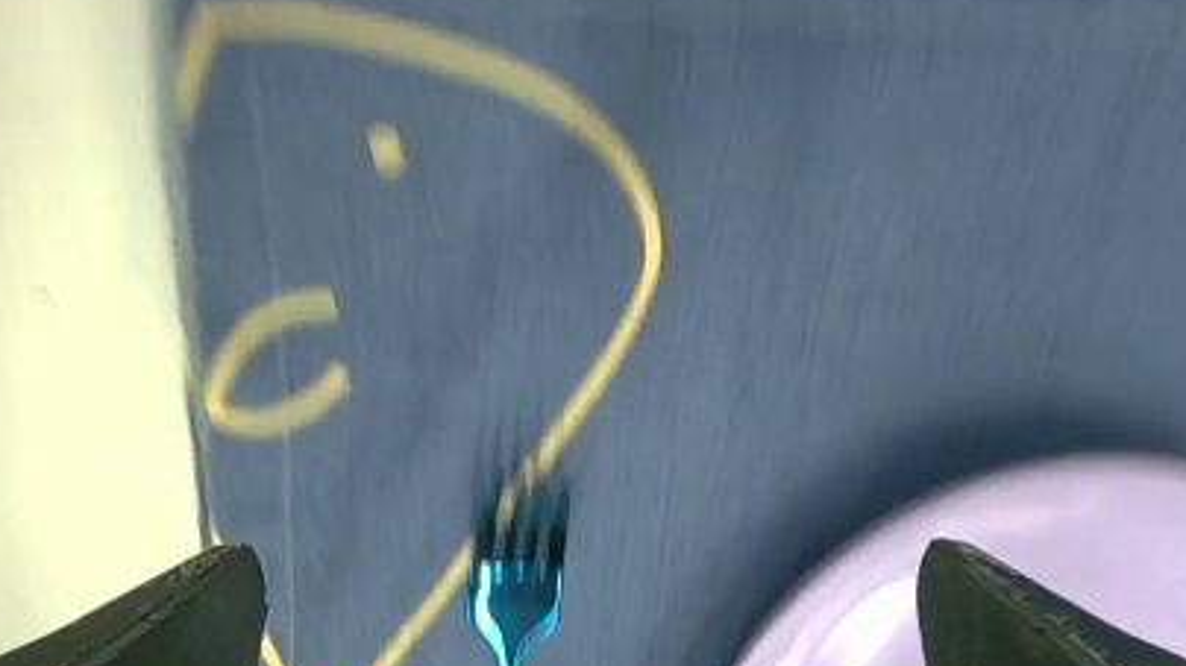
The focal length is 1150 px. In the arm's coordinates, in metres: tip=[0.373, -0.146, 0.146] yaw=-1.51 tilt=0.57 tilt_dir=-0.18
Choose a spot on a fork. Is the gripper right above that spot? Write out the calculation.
Fork: at (515, 594)
Where the gripper would land: (510, 340)
Gap right in the image ≈ 0.000 m
Gap up in the image ≈ -0.067 m
Image right, in the arm's axes = (cos(yaw), sin(yaw)) = (cos(-1.51), sin(-1.51)) = (0.061, -0.998)
Image up, in the arm's axes = (-sin(yaw), cos(yaw)) = (0.998, 0.061)
Move = gap right · image right + gap up · image up = 0.000 · (0.061, -0.998) + (-0.067) · (0.998, 0.061) = (-0.067, -0.004) m
New position = tip + move = (0.373, -0.146) + (-0.067, -0.004) = (0.306, -0.150) m
Length of the move = √((-0.067)² + (-0.004)²) = 0.067 m
Lined up (within 0.02 m)? 0.067 ≥ 0.02, so no
